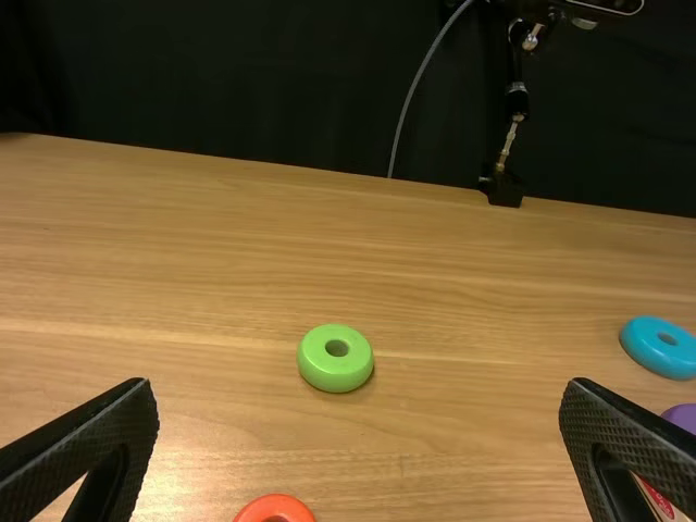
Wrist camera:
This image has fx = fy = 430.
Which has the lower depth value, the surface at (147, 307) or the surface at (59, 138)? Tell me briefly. The surface at (147, 307) is nearer.
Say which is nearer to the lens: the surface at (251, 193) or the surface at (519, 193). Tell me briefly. The nearer one is the surface at (251, 193).
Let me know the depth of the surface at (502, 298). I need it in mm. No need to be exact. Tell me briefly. 405 mm, roughly.
